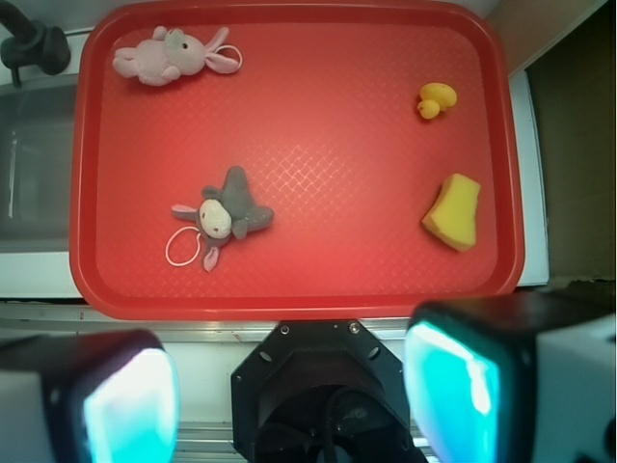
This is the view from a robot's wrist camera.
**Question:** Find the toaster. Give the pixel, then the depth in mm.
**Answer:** I don't see the toaster anywhere in the frame.

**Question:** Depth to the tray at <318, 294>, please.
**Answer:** 283 mm

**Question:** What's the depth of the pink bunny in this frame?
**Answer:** 270 mm

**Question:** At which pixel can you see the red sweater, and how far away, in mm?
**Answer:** I don't see a red sweater.

